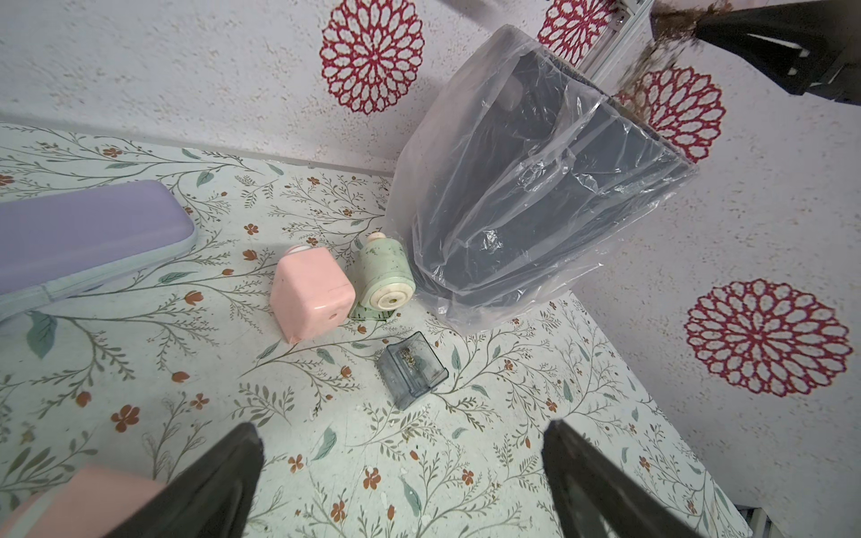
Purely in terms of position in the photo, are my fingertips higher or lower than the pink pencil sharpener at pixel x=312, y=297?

Lower.

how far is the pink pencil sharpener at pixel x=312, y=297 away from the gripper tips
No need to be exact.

7 in.

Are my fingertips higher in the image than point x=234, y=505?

Yes.

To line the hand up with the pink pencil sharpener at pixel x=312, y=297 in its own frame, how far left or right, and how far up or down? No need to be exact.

3 in to the left, 2 in down.

